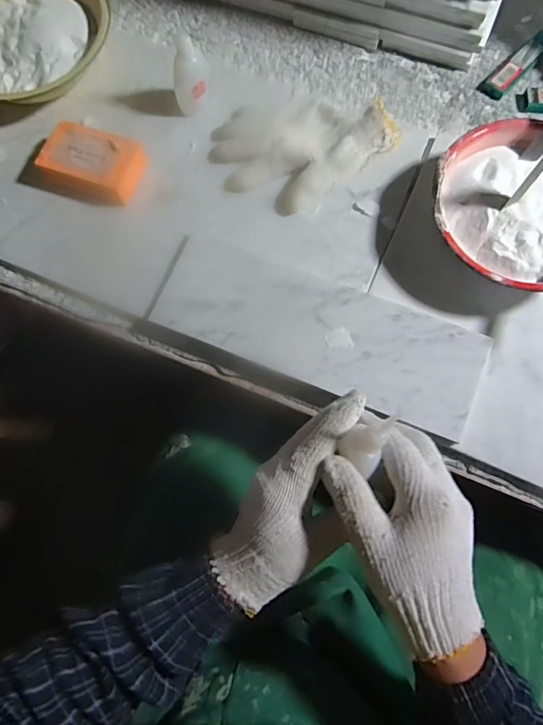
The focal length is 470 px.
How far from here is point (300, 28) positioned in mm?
543

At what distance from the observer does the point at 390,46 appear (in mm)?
529

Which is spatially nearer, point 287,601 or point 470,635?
point 470,635

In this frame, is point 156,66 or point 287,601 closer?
point 287,601

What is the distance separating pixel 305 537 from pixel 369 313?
0.697ft

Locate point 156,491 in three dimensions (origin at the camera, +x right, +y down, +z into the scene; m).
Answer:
(-0.131, 0.147, 0.532)

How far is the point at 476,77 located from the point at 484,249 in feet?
0.785

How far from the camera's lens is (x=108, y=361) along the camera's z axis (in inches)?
39.45

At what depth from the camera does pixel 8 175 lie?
1.631 ft

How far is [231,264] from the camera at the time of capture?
1.489ft

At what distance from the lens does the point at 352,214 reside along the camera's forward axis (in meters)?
0.472

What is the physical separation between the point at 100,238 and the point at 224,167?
14.6 cm

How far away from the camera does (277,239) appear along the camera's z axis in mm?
462

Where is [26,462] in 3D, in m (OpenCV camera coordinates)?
(-0.511, 0.208, 0.973)

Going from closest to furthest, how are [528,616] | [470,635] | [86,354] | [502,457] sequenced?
[470,635], [502,457], [528,616], [86,354]

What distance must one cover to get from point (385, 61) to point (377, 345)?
1.117 feet

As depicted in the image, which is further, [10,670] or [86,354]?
[86,354]

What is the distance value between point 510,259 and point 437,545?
262 millimetres

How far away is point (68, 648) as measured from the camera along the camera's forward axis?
0.322 metres

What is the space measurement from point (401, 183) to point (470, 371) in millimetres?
206

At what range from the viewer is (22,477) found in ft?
3.203

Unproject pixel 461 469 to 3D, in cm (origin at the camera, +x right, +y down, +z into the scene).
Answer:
(17.2, 9.7, 42.3)

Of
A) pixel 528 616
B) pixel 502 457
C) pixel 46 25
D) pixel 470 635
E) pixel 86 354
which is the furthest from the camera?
pixel 86 354
